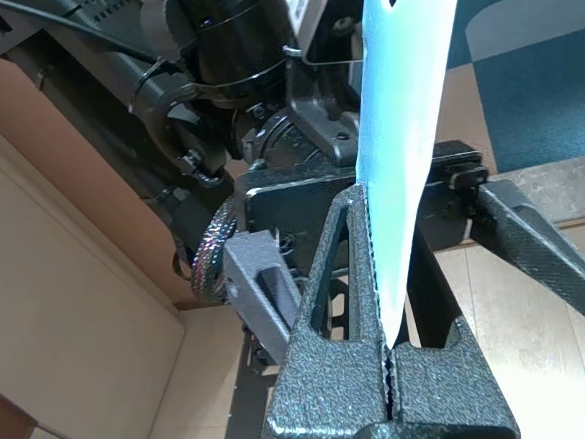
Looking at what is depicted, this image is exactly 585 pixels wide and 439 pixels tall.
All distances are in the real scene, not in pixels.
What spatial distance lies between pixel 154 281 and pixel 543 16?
173.0cm

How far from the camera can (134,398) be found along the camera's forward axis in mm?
1179

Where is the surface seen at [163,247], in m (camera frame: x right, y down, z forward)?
(-0.339, 0.074, 1.253)

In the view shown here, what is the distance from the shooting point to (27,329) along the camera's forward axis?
97.7 cm

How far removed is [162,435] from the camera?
1222 mm

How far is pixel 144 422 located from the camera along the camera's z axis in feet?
3.902

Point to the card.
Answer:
(401,147)

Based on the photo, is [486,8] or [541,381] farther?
[486,8]

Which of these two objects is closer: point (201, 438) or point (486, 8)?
point (201, 438)

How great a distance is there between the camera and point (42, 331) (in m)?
1.005

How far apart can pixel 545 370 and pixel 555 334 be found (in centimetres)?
8.6

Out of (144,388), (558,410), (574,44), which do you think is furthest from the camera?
(574,44)

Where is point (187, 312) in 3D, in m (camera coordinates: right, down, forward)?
(-0.330, 0.295, 1.488)

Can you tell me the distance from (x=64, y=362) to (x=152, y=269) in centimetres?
34.6

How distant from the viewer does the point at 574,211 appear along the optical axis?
111.2 cm

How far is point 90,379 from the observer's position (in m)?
1.082

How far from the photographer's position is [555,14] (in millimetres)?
1727

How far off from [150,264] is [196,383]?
0.349m
